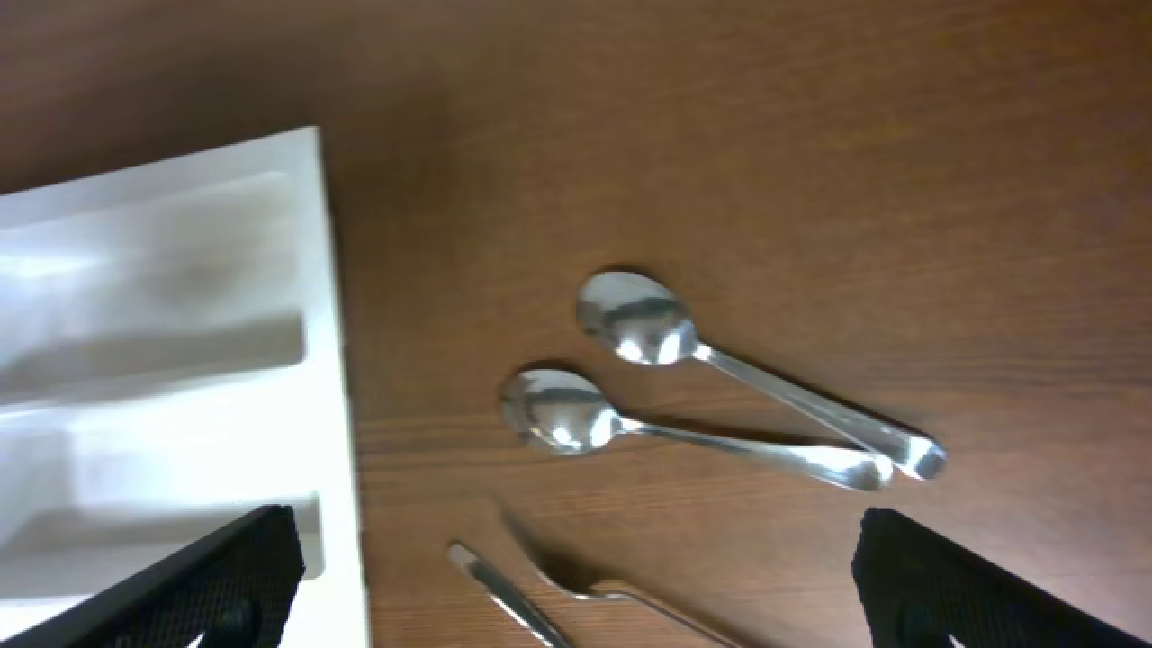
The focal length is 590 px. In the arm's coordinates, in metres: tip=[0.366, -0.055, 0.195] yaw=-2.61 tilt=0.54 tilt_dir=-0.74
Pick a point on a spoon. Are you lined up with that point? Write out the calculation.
Spoon: pixel (630, 312)
Going straight down, the gripper lands at: (642, 425)
Error right in the picture ≈ -0.005 m
Error up in the picture ≈ 0.058 m
Picture right, in the arm's axes = (cos(yaw), sin(yaw)) = (cos(-2.61), sin(-2.61)) = (-0.862, -0.507)
Picture up, in the arm's axes = (-sin(yaw), cos(yaw)) = (0.507, -0.862)
Move = error right × picture right + error up × picture up = -0.005 × (-0.862, -0.507) + 0.058 × (0.507, -0.862) = (0.034, -0.047) m
Target = tip + move = (0.366, -0.055) + (0.034, -0.047) = (0.400, -0.102) m
Length of the move = √(0.034² + (-0.047)²) = 0.058 m
Lined up (within 0.02 m)? 0.058 ≥ 0.02, so no
